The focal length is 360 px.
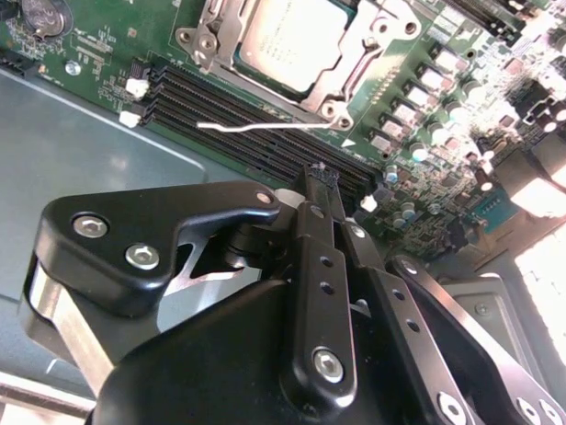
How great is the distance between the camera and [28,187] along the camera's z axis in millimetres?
163

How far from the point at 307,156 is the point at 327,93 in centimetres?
4.4

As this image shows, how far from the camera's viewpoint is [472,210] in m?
0.23

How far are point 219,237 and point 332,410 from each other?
0.199 ft

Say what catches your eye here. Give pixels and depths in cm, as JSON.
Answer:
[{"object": "cpu cover", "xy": [215, 36], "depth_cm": 17.4}]

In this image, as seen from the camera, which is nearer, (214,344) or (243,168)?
(214,344)

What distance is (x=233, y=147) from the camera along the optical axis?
8.63 inches

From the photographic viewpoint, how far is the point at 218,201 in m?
0.10

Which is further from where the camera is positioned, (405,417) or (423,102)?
(423,102)

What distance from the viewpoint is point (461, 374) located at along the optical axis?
9.2 centimetres

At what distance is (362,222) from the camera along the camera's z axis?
24.7 centimetres

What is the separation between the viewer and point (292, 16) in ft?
0.53

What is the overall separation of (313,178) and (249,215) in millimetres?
52

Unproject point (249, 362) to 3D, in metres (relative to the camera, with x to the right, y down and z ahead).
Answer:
(-0.006, 0.027, 0.066)

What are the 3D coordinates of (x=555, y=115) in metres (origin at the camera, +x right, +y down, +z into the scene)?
(0.131, -0.047, 0.172)

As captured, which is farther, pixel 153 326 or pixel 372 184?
pixel 372 184

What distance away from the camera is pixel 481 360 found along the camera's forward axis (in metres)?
0.09

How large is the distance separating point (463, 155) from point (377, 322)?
156 millimetres
